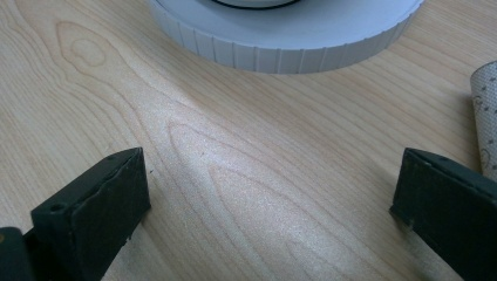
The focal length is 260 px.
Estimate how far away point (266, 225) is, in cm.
9.1
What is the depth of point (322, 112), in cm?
11.2
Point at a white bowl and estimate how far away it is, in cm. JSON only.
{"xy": [281, 40], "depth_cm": 11.4}
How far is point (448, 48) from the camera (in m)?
0.129
